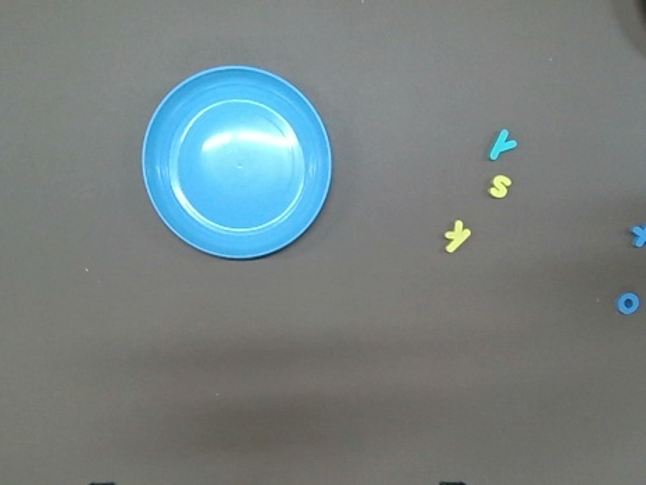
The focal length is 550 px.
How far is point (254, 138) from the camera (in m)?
0.585
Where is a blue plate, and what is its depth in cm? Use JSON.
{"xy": [236, 153], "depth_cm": 58.6}
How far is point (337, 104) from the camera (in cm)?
58.9
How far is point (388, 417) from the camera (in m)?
0.646
